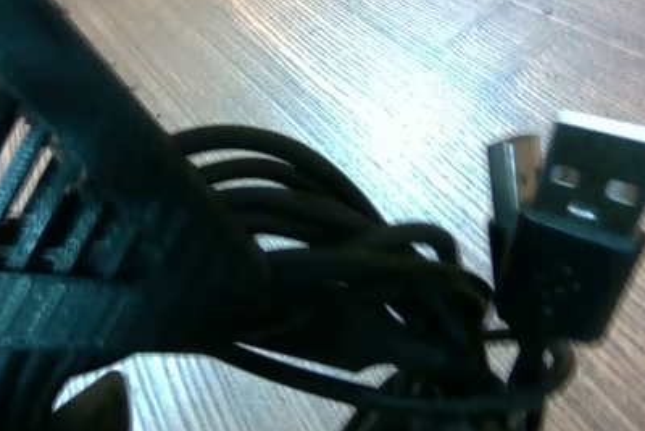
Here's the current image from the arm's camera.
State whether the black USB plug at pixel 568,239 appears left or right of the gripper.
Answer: right
